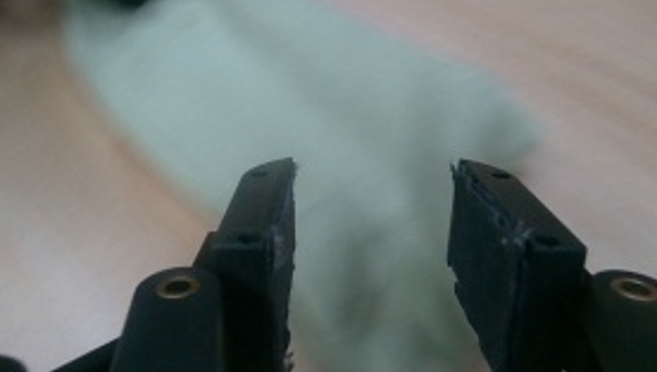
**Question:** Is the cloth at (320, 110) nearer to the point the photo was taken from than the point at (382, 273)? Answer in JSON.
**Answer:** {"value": false}

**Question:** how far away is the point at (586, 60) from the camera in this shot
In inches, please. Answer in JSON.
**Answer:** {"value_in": 6.9}

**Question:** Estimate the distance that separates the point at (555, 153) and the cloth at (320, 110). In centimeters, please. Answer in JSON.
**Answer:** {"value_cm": 7.7}

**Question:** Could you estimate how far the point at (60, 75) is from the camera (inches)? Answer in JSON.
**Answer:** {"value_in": 7.7}

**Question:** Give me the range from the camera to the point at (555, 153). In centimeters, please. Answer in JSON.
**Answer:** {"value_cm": 16.2}

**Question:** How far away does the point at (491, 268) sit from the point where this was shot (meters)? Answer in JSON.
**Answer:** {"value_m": 0.082}

